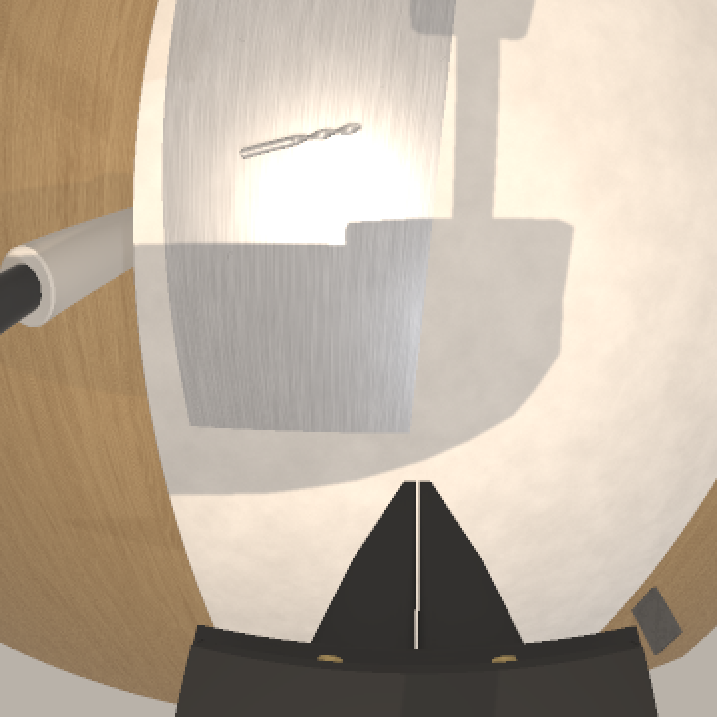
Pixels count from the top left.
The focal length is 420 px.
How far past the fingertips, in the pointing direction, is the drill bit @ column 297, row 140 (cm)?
27.8 centimeters from the fingertips.
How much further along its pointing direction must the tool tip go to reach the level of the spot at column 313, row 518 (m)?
About 0.205 meters along the axis.
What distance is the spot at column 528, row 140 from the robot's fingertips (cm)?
It's 33.3 centimeters.
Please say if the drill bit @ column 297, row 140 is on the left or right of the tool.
Confirmed: left.
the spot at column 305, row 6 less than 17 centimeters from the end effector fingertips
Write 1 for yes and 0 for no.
0
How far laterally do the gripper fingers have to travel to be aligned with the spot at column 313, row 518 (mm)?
I'd say 132 millimeters left.
